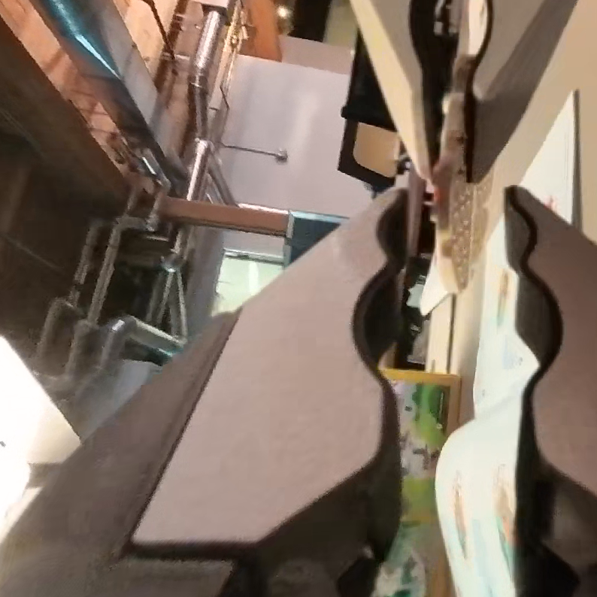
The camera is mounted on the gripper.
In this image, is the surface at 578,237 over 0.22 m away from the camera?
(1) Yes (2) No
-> 2
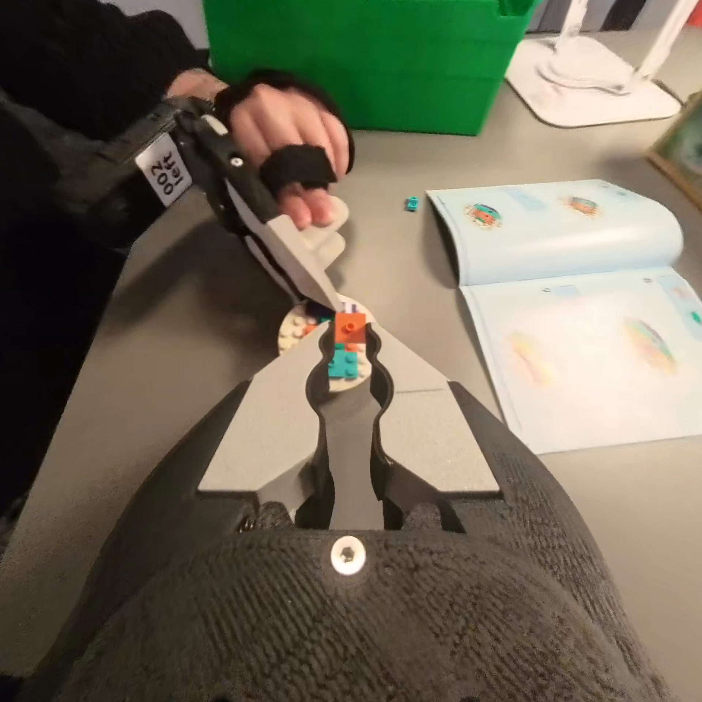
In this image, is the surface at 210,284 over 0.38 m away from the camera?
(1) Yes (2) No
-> 2
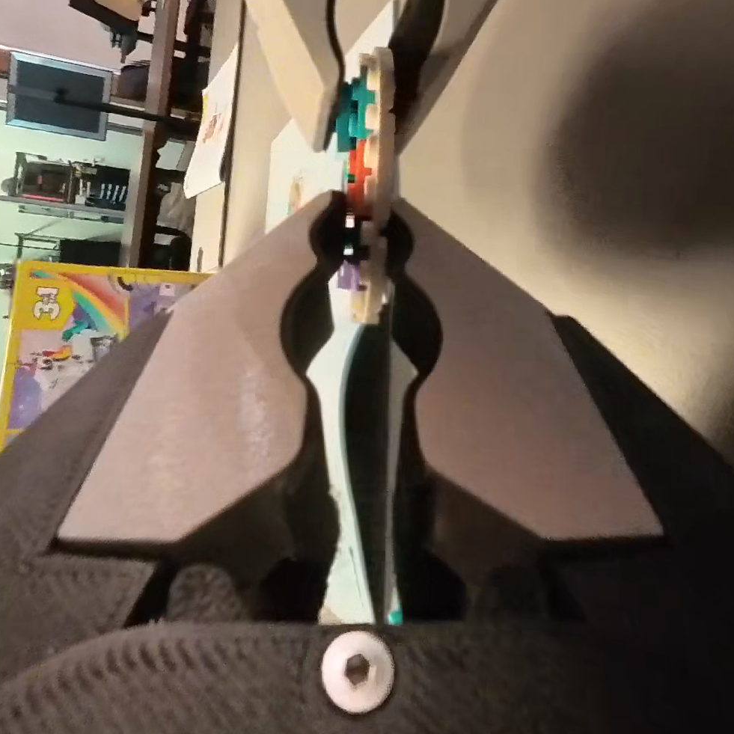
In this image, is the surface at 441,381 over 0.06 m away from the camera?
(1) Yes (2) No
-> 1
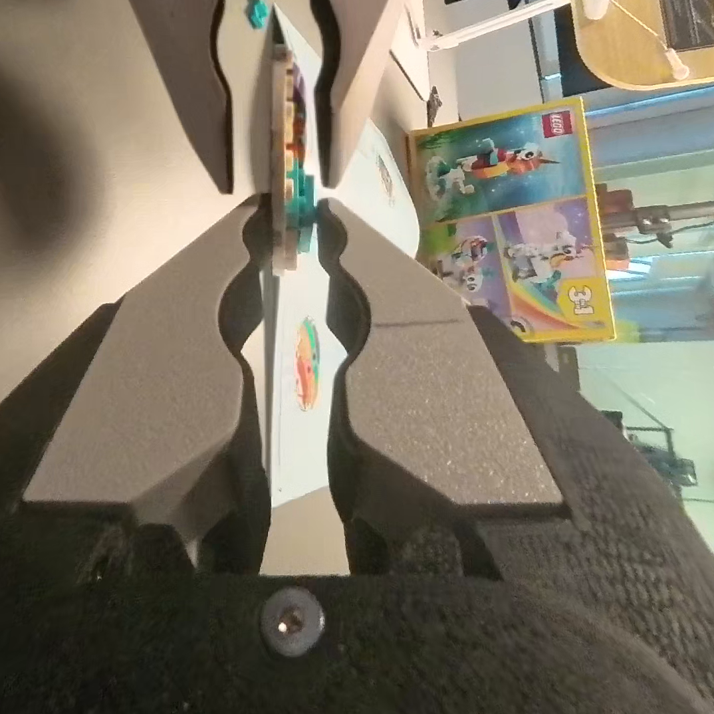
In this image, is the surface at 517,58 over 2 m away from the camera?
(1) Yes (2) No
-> 1
